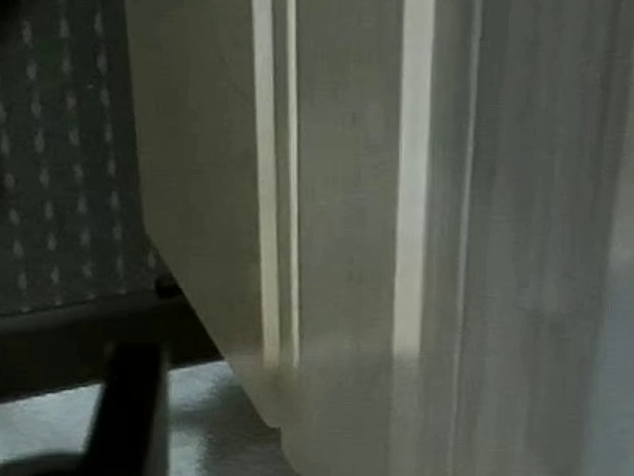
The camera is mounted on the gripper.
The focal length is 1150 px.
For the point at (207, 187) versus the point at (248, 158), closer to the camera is the point at (248, 158).
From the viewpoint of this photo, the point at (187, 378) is 0.849 m away.
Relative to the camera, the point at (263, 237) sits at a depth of 0.530 m.
